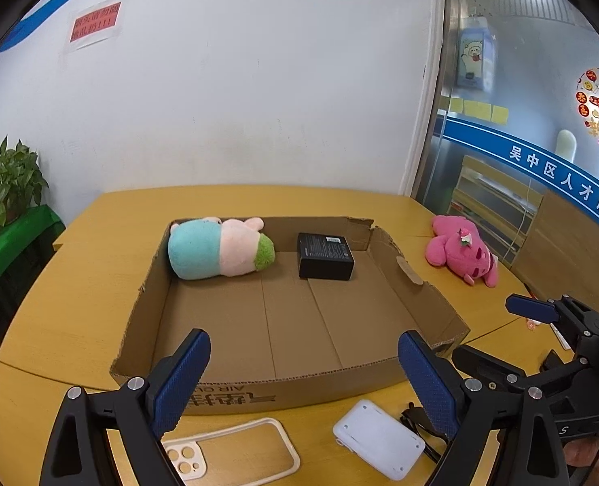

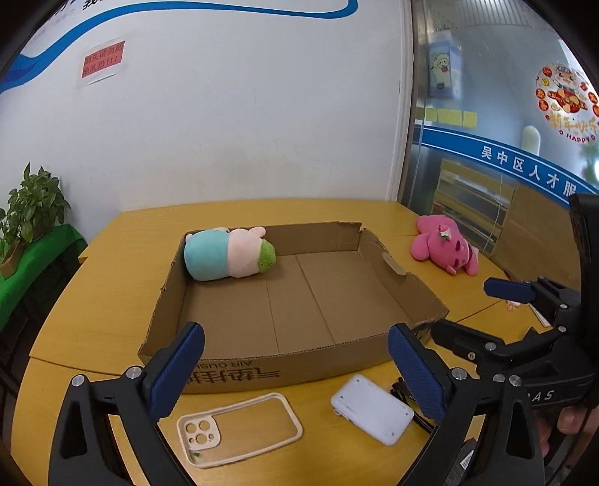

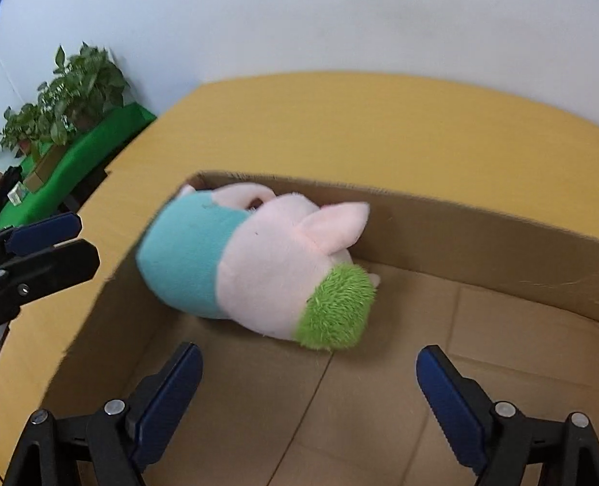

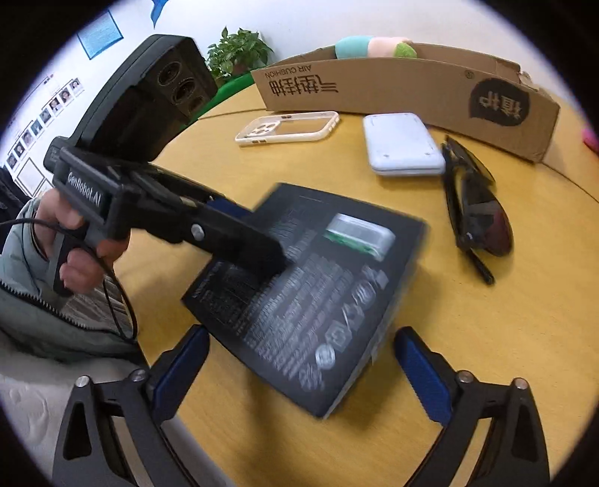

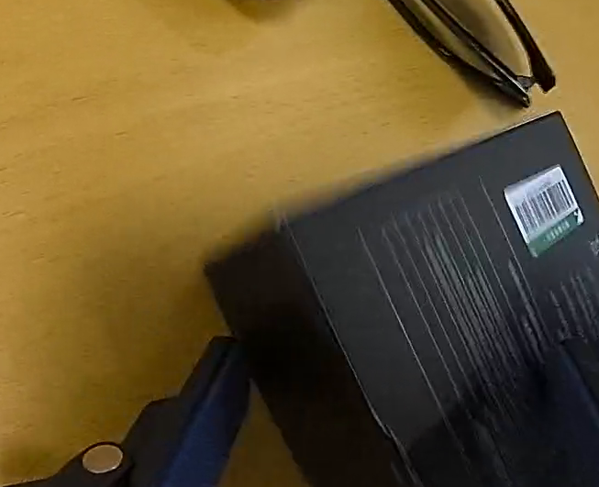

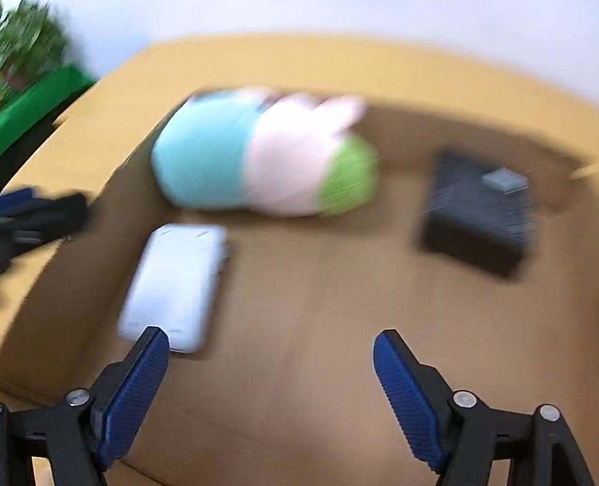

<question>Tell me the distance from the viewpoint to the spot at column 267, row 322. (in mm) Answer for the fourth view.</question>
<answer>Along the camera's viewing axis, the spot at column 267, row 322 is 93 mm out.</answer>
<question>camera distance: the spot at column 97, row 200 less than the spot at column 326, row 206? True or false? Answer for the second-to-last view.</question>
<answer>false</answer>
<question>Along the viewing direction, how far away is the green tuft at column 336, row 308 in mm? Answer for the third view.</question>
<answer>From where the picture was taken, the green tuft at column 336, row 308 is about 180 mm away.</answer>
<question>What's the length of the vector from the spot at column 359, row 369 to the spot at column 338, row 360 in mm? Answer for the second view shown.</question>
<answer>In the real scene, the spot at column 359, row 369 and the spot at column 338, row 360 are separated by 70 mm, point to point.</answer>
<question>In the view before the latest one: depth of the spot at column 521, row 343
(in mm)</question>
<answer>The camera sees the spot at column 521, row 343 at a depth of 117 mm.</answer>
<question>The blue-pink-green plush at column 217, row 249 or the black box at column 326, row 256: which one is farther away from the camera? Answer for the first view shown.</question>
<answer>Of the blue-pink-green plush at column 217, row 249 and the black box at column 326, row 256, the one sitting further away is the black box.</answer>
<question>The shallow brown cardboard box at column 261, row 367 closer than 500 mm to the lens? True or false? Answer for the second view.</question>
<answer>true</answer>
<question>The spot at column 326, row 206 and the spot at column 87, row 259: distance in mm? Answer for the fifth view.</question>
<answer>A string stretched from the spot at column 326, row 206 to the spot at column 87, row 259 would measure 57 mm.</answer>
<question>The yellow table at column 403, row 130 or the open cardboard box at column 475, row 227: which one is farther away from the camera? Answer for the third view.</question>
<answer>Comparing how far the yellow table at column 403, row 130 and the open cardboard box at column 475, row 227 are from the camera, the farther is the yellow table.</answer>
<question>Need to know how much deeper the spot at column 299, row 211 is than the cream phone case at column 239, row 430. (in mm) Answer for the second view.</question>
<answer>The additional distance from the camera to the spot at column 299, row 211, beyond the cream phone case at column 239, row 430, is 648 mm.</answer>
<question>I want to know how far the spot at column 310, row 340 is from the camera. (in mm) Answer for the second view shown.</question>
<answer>Seen from the camera, the spot at column 310, row 340 lies at a depth of 356 mm.</answer>
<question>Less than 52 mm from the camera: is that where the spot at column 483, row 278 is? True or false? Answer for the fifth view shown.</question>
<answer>false</answer>
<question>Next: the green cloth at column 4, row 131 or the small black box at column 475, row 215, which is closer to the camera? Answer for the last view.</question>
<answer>Of the green cloth at column 4, row 131 and the small black box at column 475, row 215, the camera is closer to the small black box.</answer>
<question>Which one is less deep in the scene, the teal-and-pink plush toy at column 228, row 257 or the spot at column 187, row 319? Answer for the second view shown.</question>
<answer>Between the teal-and-pink plush toy at column 228, row 257 and the spot at column 187, row 319, the lens is nearest to the spot at column 187, row 319.</answer>
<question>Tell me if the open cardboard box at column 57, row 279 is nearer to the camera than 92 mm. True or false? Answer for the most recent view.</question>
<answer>false</answer>
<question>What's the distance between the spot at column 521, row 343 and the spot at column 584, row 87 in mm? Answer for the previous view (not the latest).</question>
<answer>A string stretched from the spot at column 521, row 343 to the spot at column 584, row 87 would measure 181 mm.</answer>
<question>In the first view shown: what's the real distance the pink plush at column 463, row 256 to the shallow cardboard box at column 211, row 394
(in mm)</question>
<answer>The straight-line distance between the pink plush at column 463, row 256 and the shallow cardboard box at column 211, row 394 is 605 mm.</answer>
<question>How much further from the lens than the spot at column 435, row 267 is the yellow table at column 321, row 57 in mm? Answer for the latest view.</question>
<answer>Subtracting the depth of the spot at column 435, row 267 from that of the yellow table at column 321, row 57 gives 298 mm.</answer>
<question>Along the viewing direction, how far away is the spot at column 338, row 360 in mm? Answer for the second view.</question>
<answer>The depth of the spot at column 338, row 360 is 274 mm.</answer>
